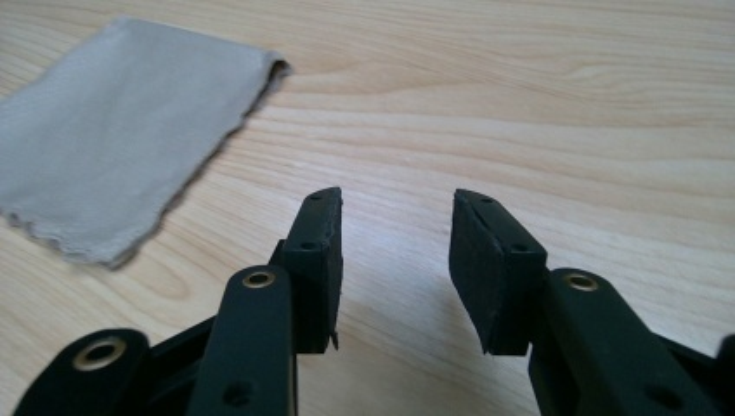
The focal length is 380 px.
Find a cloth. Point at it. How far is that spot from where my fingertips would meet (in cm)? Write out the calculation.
Where the fingertips would meet: at (396, 236), depth ≈ 11.2 cm
Cloth: at (122, 137), depth ≈ 17.5 cm
Ahead = object depth - fingertip depth = 17.5 - 11.2 = 6.3 cm
Right of the fingertips ≈ -12.3 cm
Down from the fingertips ≈ -4.2 cm
Straight-line distance = √(ahead² + right² + down²) = √(6.3² + (-12.3)² + (-4.2)²) = 14.4 cm
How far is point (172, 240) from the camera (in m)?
0.14
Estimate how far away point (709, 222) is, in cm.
12.2
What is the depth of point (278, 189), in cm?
14.9
